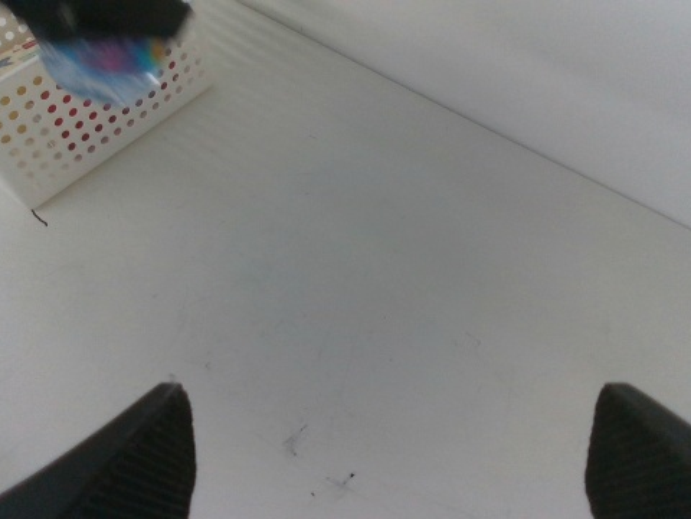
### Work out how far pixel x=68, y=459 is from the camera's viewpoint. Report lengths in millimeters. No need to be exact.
89 mm.

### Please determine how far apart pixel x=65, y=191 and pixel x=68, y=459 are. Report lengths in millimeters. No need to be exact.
608 mm.

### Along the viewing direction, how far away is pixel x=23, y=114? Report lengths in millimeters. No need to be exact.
545 mm.

